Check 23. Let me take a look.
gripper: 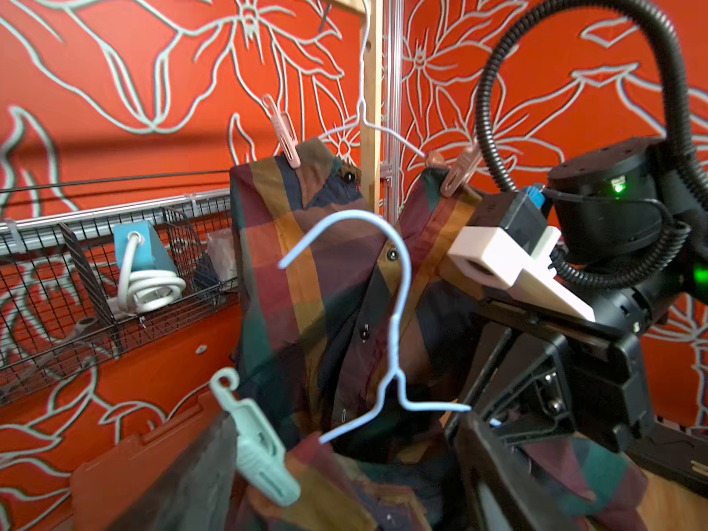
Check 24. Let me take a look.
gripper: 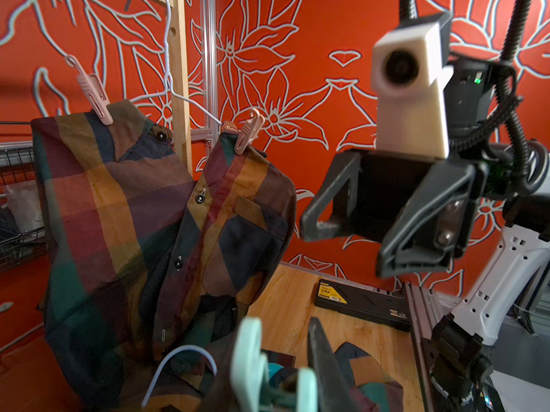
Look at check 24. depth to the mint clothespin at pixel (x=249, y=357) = 7.2 cm
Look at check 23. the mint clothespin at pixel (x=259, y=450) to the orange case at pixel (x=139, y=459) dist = 45.0 cm
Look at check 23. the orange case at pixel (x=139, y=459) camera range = 44.7 cm
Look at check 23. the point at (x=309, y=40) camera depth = 57.7 cm
